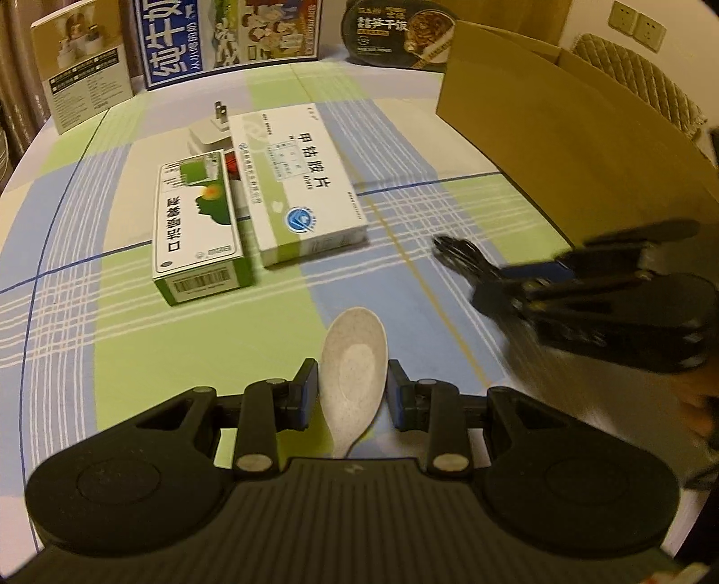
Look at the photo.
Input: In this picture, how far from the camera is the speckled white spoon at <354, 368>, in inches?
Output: 6.0 inches
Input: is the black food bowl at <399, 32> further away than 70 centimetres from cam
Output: no
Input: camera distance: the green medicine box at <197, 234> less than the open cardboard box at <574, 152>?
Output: yes
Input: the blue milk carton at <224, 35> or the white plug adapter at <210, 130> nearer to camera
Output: the white plug adapter
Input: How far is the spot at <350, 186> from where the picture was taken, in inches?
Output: 8.6 inches
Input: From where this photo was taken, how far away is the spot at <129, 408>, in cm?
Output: 14.4 centimetres
